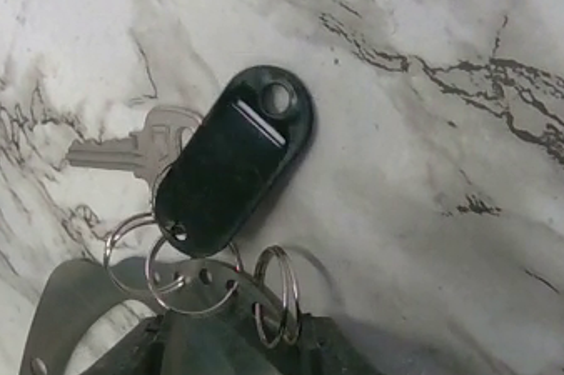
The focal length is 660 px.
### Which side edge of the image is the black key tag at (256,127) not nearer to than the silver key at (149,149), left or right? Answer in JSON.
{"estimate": "left"}

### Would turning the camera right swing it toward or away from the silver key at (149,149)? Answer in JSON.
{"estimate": "away from"}

